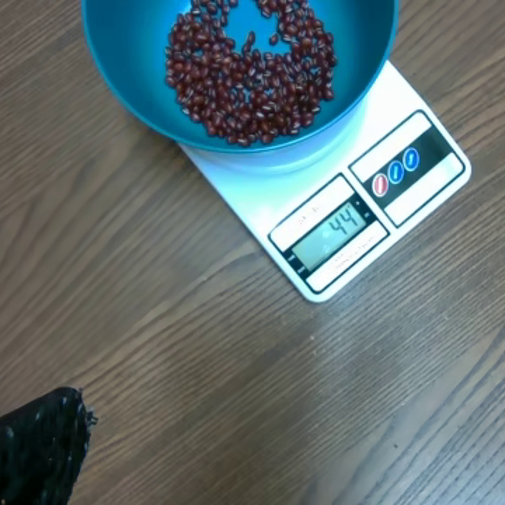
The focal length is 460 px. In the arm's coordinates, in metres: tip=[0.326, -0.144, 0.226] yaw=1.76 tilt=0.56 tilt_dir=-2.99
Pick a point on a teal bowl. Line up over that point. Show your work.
Teal bowl: pixel (126, 23)
Where the gripper would land: (300, 335)
Offset right in the image ≈ -0.105 m
Offset up in the image ≈ 0.185 m
Image right, in the arm's axes = (cos(yaw), sin(yaw)) = (cos(1.76), sin(1.76)) = (-0.188, 0.982)
Image up, in the arm's axes = (-sin(yaw), cos(yaw)) = (-0.982, -0.188)
Move = offset right * image right + offset up * image up = -0.105 * (-0.188, 0.982) + 0.185 * (-0.982, -0.188) = (-0.162, -0.138) m
New position = tip + move = (0.326, -0.144) + (-0.162, -0.138) = (0.164, -0.282) m
Distance to move = sqrt((-0.162)^2 + (-0.138)^2) = 0.213 m
Lined up already (within 0.02 m)? 0.213 >= 0.02, so no
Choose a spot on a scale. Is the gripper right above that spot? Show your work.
Scale: pixel (331, 195)
Where the gripper would land: (300, 335)
Offset right in the image ≈ 0.020 m
Offset up in the image ≈ 0.097 m
Image right, in the arm's axes = (cos(yaw), sin(yaw)) = (cos(1.76), sin(1.76)) = (-0.188, 0.982)
Image up, in the arm's axes = (-sin(yaw), cos(yaw)) = (-0.982, -0.188)
Move = offset right * image right + offset up * image up = 0.020 * (-0.188, 0.982) + 0.097 * (-0.982, -0.188) = (-0.099, 0.001) m
New position = tip + move = (0.326, -0.144) + (-0.099, 0.001) = (0.227, -0.143) m
Distance to move = sqrt((-0.099)^2 + 0.001^2) = 0.099 m
Lined up (within 0.02 m)? 0.099 >= 0.02, so no
